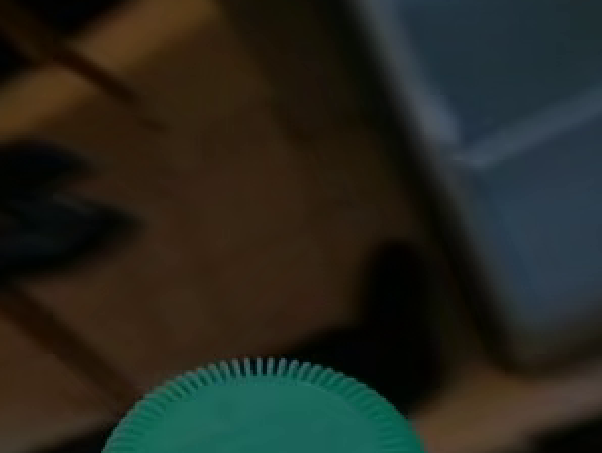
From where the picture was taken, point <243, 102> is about nine hundred forty-six millimetres away.
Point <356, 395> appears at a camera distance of seventy-seven millimetres.
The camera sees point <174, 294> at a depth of nine hundred forty-six millimetres.
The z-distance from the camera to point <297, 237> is nine hundred forty-three millimetres.
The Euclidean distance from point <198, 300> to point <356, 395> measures eight hundred seventy-five millimetres.
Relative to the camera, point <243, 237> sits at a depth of nine hundred forty-seven millimetres.
